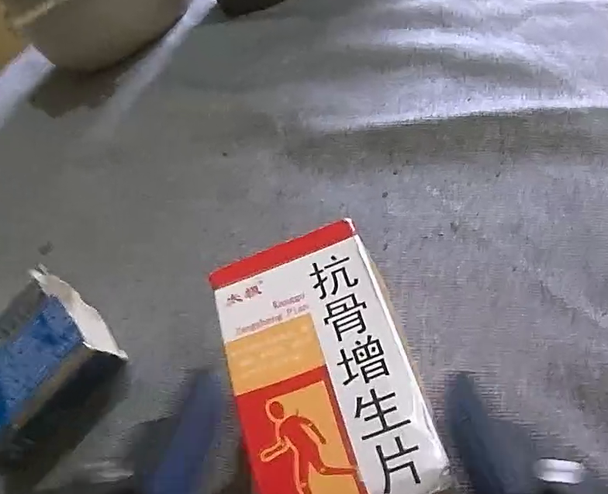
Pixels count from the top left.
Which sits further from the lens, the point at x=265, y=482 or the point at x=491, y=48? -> The point at x=491, y=48.
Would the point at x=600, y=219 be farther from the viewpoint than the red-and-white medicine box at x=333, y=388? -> Yes.
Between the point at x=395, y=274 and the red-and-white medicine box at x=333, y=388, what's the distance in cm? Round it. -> Around 8 cm.
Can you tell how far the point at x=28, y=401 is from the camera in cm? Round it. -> Around 16 cm.
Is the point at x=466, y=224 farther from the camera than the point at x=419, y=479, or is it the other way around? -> The point at x=466, y=224.
